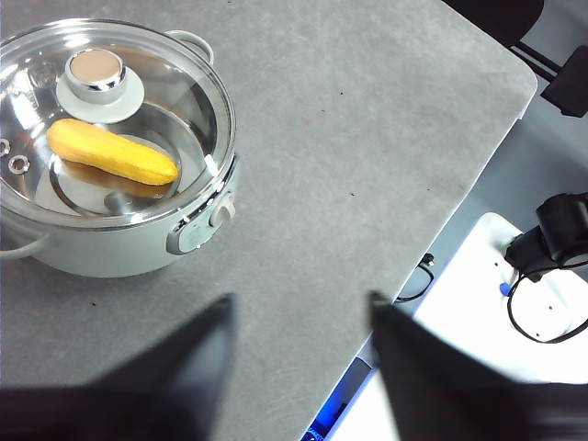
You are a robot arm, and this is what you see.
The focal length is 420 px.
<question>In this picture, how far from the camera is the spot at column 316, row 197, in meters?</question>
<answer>The camera is 0.569 m from the spot at column 316, row 197.</answer>
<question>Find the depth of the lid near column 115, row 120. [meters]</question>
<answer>About 0.357 m.</answer>
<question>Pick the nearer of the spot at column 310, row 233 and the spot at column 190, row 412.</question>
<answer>I'd say the spot at column 190, row 412.</answer>
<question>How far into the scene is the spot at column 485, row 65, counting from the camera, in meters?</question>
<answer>About 0.780 m from the camera.</answer>
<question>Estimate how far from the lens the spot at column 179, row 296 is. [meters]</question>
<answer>Its depth is about 0.469 m.</answer>
